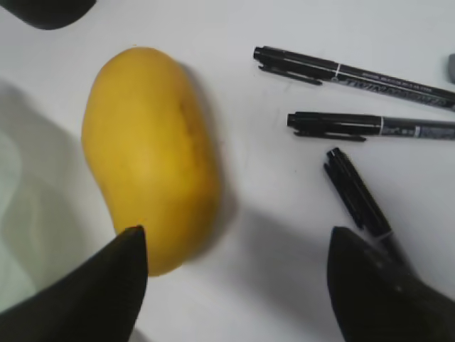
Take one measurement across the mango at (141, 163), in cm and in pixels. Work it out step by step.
Actual size ~ 6.3 cm
Endpoints: (96, 182), (210, 135)
Size in pixels = sqrt((210 - 96)**2 + (182 - 135)**2) = 123 px
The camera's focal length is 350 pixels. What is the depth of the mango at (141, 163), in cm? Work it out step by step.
Depth = focal length * actual size / size in pixels = 350 * 6.3 / 123 = 17.9 cm
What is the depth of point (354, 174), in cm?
19.0
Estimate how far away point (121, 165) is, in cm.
16.6
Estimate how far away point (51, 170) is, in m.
0.233
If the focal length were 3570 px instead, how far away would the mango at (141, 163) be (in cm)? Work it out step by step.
Depth = focal length * actual size / size in pixels = 3570 * 6.3 / 123 = 182.9 cm
